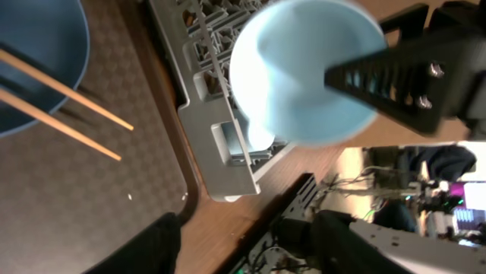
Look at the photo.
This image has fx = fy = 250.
In the tool frame, what is the left/right and up/down move toward the small light-blue cup at pixel (x=304, y=35)? Reply in plain English.

The move is 49 mm to the right and 59 mm up.

Project the fingertip-to-small light-blue cup at pixel (x=304, y=35) vector onto the approach axis: how long is it? Reply in plain English.

Approximately 143 mm.

